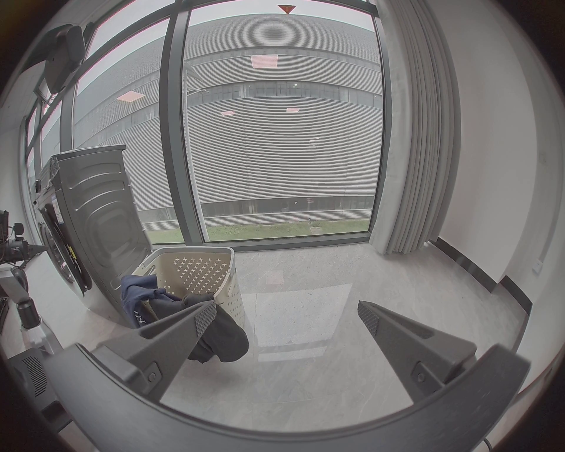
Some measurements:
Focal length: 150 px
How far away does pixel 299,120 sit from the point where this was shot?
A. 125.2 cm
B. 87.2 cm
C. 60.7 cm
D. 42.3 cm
B
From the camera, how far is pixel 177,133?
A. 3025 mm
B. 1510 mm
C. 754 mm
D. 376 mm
C
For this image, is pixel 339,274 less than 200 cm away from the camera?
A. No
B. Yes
B
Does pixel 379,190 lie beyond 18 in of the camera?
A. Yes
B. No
A
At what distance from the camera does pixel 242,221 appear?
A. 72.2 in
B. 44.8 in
B
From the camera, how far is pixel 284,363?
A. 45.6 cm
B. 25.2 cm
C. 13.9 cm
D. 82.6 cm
A
